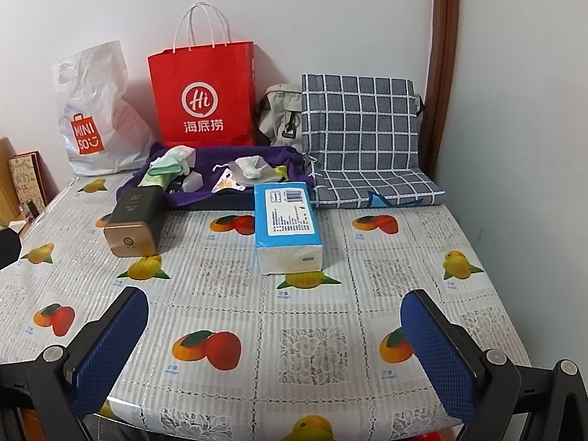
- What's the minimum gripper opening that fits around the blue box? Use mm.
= 86
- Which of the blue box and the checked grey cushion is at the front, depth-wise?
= blue box
